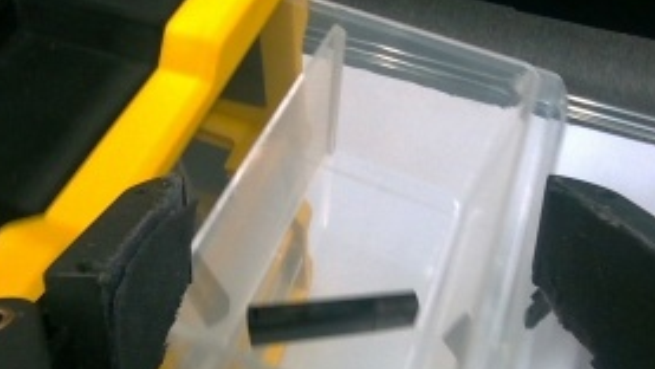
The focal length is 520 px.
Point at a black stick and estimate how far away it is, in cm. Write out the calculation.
Position in the image: (332, 318)
Edge pixels: (250, 325), (417, 309)
Span in pixels = sqrt((417 - 250)**2 + (325 - 309)**2) = 168 px
Physical span ~ 6.2 cm
Distance = focal length * physical span / span in pixels = 520 * 6.2 / 168 = 19.2 cm
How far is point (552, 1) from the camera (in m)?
1.30
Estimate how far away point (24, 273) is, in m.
0.10
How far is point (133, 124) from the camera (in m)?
0.13
